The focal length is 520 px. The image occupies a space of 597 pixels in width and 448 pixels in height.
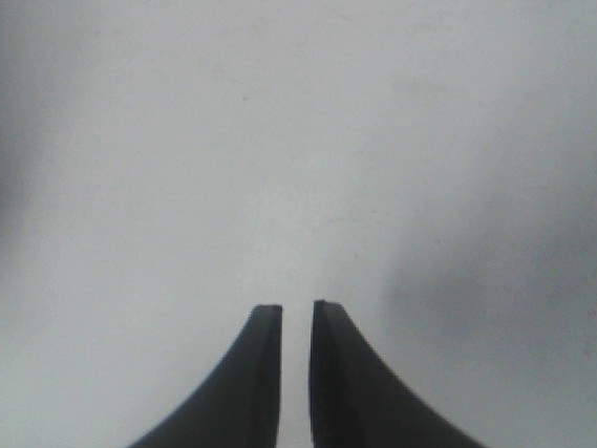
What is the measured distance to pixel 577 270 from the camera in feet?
0.630

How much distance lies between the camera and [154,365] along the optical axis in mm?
231

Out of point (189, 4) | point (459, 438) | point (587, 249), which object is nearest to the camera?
point (459, 438)

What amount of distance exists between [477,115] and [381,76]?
41 millimetres

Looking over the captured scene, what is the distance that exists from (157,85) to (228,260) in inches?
3.33

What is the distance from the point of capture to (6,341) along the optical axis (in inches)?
9.77

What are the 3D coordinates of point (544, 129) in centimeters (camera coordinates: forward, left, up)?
(19.6, -9.1, 3.5)

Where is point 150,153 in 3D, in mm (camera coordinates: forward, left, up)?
(232, 66, 31)

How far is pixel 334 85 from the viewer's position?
0.702ft

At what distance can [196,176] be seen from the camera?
226 mm

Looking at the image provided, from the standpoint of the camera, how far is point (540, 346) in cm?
19.4

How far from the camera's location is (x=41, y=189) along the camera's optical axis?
24.6 cm

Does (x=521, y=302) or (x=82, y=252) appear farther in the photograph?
(x=82, y=252)

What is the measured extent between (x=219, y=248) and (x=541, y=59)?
0.146 meters

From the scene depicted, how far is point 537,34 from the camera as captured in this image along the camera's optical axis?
0.198m

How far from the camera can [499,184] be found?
0.199 meters

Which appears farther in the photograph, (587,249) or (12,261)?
(12,261)

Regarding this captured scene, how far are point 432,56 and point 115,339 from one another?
181mm

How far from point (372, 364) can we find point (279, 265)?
12.8 cm

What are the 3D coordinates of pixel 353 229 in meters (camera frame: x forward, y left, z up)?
(0.210, -0.022, -0.002)

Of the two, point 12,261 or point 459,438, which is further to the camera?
point 12,261

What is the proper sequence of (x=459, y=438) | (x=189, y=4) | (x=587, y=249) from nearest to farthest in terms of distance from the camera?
(x=459, y=438), (x=587, y=249), (x=189, y=4)

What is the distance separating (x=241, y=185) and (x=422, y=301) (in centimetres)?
8.7
